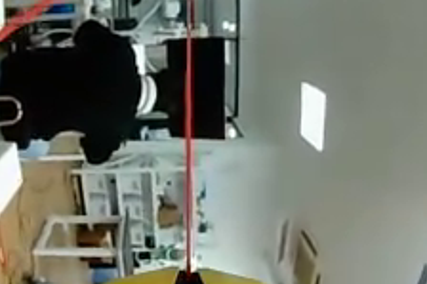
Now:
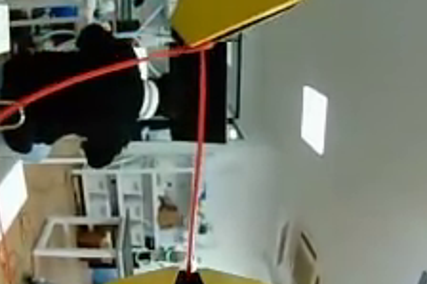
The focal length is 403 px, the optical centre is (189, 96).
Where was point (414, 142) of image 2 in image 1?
[413, 135]
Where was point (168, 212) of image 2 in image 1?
[168, 211]
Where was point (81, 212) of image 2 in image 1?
[80, 211]
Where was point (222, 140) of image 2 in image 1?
[220, 137]
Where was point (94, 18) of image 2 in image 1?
[91, 14]
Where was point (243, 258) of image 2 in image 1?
[243, 257]
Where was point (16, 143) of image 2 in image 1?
[13, 139]
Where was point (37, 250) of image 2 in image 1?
[36, 250]
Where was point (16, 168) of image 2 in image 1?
[10, 153]
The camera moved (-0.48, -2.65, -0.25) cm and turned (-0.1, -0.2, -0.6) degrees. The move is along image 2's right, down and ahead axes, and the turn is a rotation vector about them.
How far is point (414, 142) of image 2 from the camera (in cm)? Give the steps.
In image 1: (413, 135)
Lens distortion: too large to triangulate
Depth by eye ~ 225.8 cm
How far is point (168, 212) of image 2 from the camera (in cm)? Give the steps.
In image 1: (168, 211)
Lens distortion: small
Corrected for the turn = (168, 211) rotated by (0.1, 0.2, 0.6) degrees = (168, 210)
Disparity in y = 210 - 212 = -2 px, too small to triangulate
Depth by eye ~ 495.5 cm
